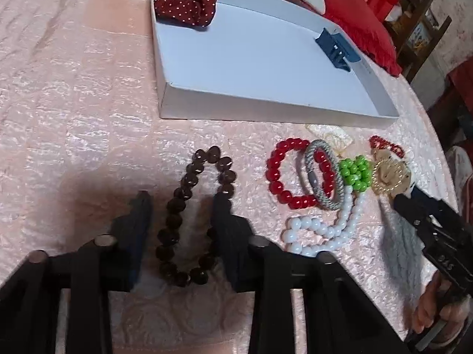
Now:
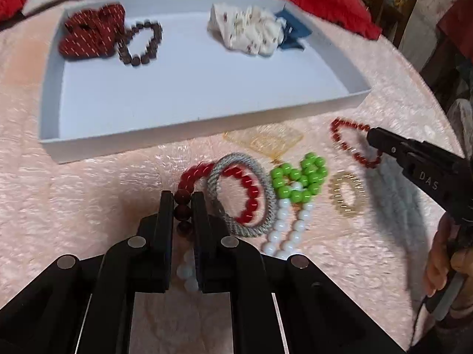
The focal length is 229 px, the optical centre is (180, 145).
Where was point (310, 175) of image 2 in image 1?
[363, 172]
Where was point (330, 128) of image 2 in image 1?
[369, 140]
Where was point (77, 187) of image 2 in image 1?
[188, 146]
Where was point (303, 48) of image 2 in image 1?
[349, 70]
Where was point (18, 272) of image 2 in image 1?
hidden
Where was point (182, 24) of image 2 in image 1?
[259, 22]
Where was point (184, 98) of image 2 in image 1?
[275, 86]
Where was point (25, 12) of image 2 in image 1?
out of view
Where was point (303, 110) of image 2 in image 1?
[358, 120]
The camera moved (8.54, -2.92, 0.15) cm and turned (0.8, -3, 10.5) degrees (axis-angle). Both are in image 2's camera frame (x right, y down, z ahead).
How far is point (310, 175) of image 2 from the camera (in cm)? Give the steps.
Match in image 1: (363, 172)
Lens distortion: too large to triangulate
Estimated depth: about 15.8 cm
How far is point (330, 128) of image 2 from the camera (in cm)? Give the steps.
Match in image 1: (369, 140)
Lens distortion: too large to triangulate
Estimated depth: about 19.5 cm
